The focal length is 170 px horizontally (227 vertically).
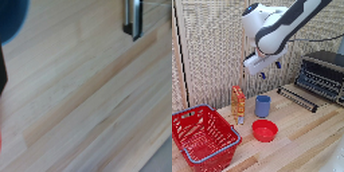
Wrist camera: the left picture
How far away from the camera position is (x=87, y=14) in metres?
0.344

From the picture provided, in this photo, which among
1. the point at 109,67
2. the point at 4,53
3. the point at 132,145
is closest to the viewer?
the point at 4,53

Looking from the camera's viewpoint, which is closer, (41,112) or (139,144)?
(41,112)

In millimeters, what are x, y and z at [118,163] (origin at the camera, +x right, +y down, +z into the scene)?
(111, 198, 568)

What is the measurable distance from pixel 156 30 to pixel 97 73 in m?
0.204

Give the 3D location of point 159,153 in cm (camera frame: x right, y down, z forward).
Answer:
(31.0, 21.8, 71.2)

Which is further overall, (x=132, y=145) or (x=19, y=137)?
(x=132, y=145)

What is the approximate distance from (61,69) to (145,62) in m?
0.268

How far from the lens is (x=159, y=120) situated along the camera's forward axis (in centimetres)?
63.4

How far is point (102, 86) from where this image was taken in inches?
16.72

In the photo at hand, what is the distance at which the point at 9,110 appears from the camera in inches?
12.34

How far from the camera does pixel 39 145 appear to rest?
370 mm

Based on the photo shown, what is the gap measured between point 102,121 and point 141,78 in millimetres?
155

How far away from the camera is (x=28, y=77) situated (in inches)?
12.43

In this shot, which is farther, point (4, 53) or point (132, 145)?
point (132, 145)

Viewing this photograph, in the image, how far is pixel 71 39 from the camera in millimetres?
342

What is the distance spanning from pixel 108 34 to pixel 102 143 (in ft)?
0.786

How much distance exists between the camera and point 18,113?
323 millimetres

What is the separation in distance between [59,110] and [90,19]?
0.164 metres

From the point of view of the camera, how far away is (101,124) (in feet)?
1.518

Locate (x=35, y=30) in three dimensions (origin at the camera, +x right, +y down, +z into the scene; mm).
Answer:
(-91, -74, 299)

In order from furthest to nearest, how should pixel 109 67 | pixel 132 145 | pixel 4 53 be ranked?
pixel 132 145 > pixel 109 67 > pixel 4 53

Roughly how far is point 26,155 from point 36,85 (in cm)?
11.9
